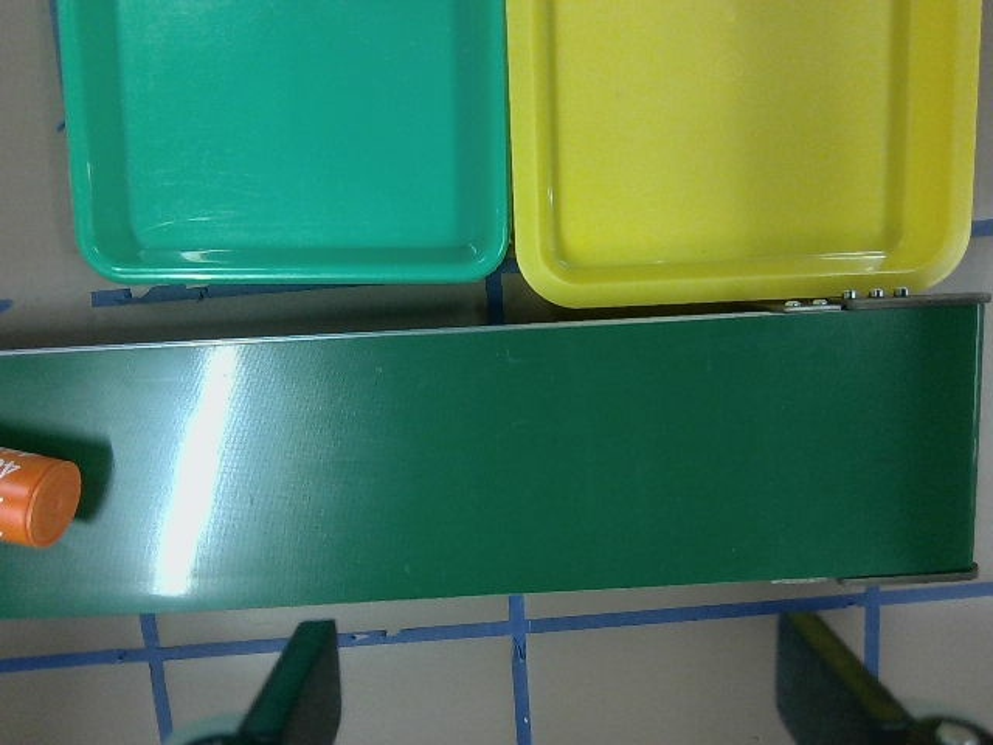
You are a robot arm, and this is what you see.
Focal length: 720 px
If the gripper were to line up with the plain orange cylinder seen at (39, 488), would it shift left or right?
Confirmed: left.
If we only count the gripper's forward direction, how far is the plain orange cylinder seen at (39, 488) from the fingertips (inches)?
Around 8.1 inches to go.
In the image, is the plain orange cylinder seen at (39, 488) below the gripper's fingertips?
No.
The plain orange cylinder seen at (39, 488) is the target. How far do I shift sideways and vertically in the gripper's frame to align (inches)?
The gripper should go 9.8 inches left and 1.0 inches down.
